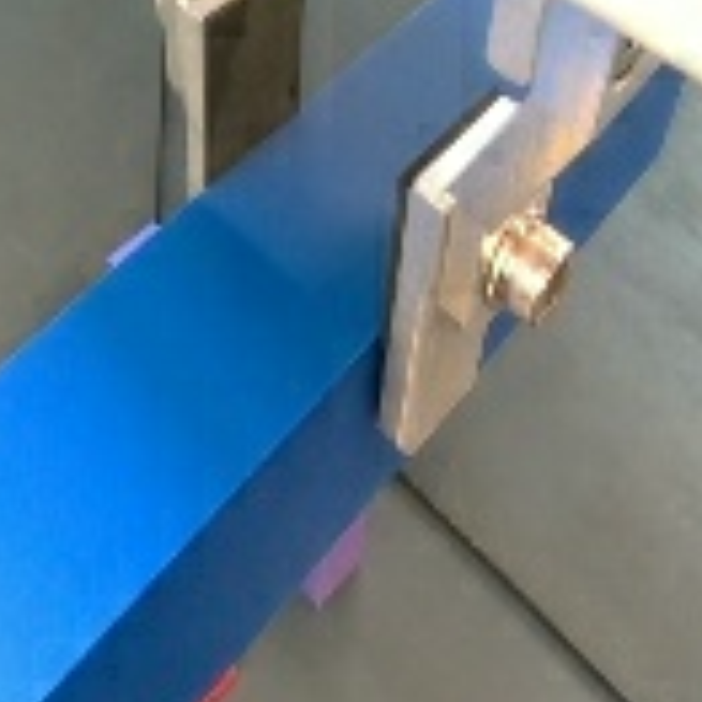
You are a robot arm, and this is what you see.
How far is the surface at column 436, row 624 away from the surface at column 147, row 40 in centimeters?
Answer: roughly 30.7 centimeters
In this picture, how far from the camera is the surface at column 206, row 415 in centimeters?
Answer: roughly 13.1 centimeters
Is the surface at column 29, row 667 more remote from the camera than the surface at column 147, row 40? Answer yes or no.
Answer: no
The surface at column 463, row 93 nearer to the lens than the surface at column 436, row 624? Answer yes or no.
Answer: yes
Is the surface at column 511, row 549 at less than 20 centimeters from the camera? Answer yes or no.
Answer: no
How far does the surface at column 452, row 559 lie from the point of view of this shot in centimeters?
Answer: roughly 42.7 centimeters
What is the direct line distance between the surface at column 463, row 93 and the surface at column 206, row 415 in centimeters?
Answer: roughly 8.0 centimeters
